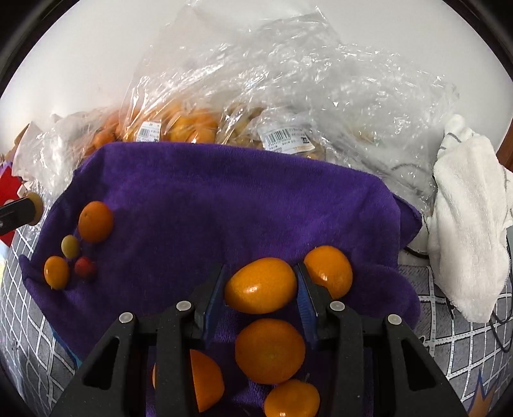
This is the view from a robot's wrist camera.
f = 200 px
The camera's distance to the mandarin comes out to 3.9 inches.
The camera's distance to the purple cloth comes out to 6.8 inches.
The mandarin measures 1.6 inches across.
